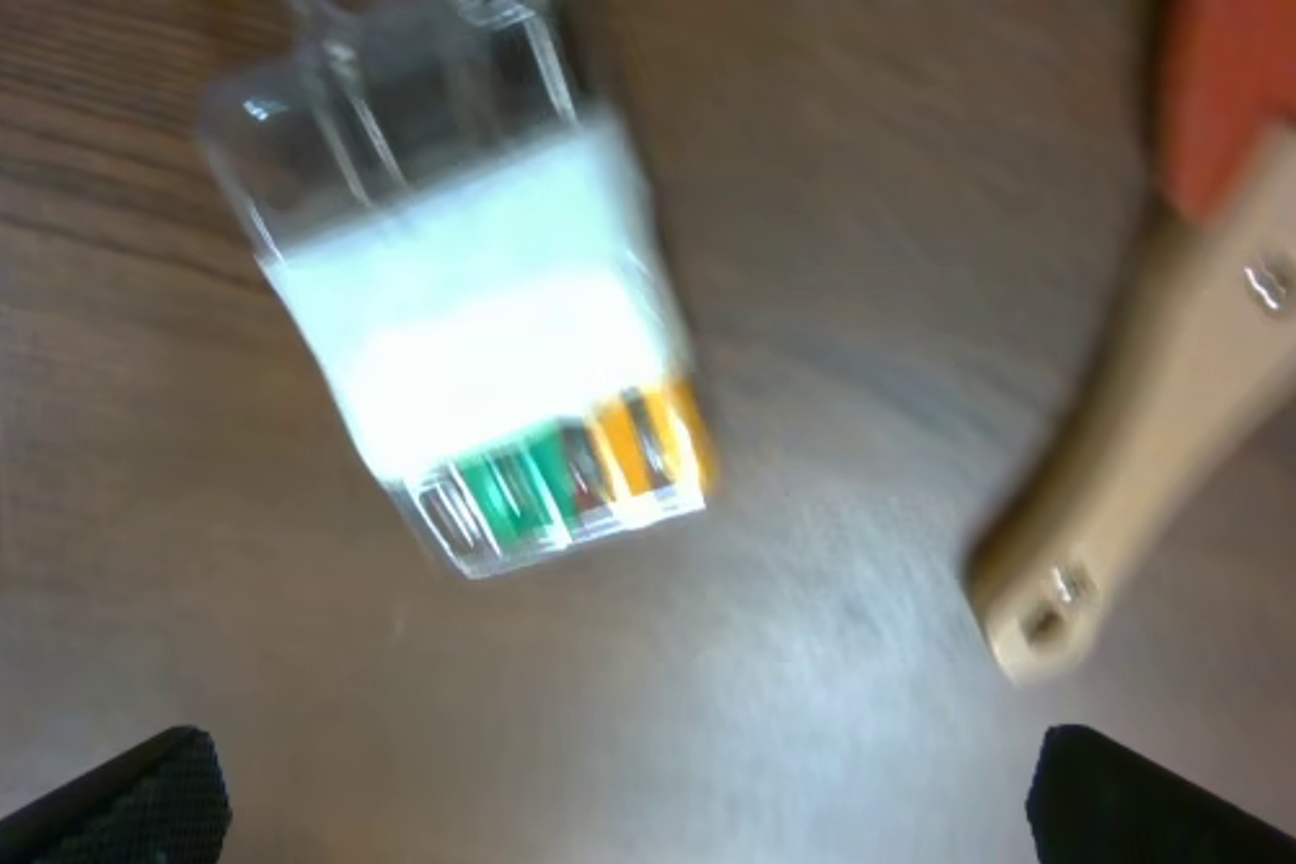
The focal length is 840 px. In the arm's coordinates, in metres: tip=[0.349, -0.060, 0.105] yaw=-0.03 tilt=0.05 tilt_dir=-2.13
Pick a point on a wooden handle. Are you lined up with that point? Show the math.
Wooden handle: pixel (1258, 288)
Spot straight below the gripper: (628, 431)
Gap right in the picture ~ 0.124 m
Gap up in the picture ~ 0.031 m
Picture right, in the arm's axes = (cos(yaw), sin(yaw)) = (cos(-0.03), sin(-0.03)) = (1.000, -0.030)
Picture up, in the arm's axes = (-sin(yaw), cos(yaw)) = (0.030, 1.000)
Move = gap right * picture right + gap up * picture up = 0.124 * (1.000, -0.030) + 0.031 * (0.030, 1.000) = (0.125, 0.027) m
Goal = tip + move = (0.349, -0.060) + (0.125, 0.027) = (0.474, -0.033) m
Length of the move = sqrt(0.125**2 + 0.027**2) = 0.128 m
Lined up (within 0.02 m)? 0.128 >= 0.02, so no
